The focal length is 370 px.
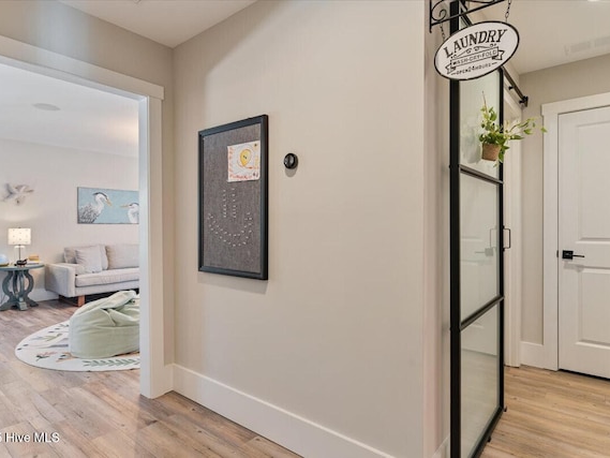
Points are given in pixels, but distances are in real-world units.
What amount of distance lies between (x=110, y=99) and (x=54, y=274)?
3.40 meters

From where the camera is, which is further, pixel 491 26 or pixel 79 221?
pixel 79 221

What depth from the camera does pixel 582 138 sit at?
10.1ft

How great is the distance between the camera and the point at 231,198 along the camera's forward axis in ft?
7.76

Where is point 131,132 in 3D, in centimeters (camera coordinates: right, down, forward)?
(-254, -141, 547)

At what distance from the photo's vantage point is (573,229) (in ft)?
10.3

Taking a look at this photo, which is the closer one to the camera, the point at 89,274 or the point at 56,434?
the point at 56,434

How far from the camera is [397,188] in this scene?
1.66 m

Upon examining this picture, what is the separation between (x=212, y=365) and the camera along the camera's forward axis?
253 cm

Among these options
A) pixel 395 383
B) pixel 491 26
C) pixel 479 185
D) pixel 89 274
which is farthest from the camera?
pixel 89 274

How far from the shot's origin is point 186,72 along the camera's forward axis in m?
2.72

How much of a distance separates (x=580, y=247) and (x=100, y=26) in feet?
12.9

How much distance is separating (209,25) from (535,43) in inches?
93.0

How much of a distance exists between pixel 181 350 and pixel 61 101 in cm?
319

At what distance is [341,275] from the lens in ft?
6.08

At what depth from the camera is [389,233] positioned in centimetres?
169

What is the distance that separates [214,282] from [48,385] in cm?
168

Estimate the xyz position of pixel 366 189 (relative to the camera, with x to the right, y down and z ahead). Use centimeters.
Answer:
(29, -19, 176)

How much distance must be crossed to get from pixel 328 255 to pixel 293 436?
1017 millimetres

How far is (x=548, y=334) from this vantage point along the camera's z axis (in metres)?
3.23

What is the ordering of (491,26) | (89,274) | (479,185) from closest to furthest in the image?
(491,26)
(479,185)
(89,274)

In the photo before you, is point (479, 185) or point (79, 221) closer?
point (479, 185)

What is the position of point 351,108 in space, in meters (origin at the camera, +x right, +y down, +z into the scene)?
(0.22, -0.58, 1.82)
